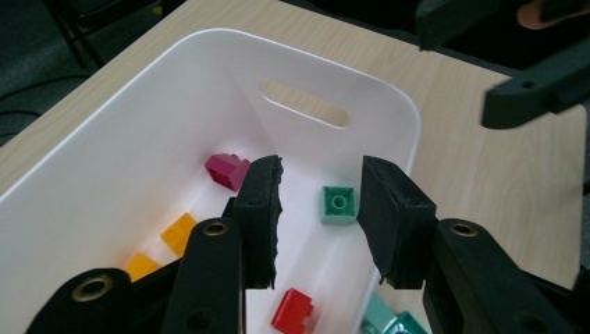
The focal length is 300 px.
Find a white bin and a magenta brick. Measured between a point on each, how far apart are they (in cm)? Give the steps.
White bin: pixel (89, 209), depth ≈ 20.5 cm
Magenta brick: pixel (226, 167), depth ≈ 29.5 cm
Gap in the image plane ≈ 7.8 cm
Depth gap = 29.5 - 20.5 = 9.0 cm
Straight-line distance = √(gap in the image plane² + depth gap²) = √(7.8² + 9.0²) = 11.9 cm
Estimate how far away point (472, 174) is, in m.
0.336
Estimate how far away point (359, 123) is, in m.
0.236
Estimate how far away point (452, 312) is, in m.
0.063
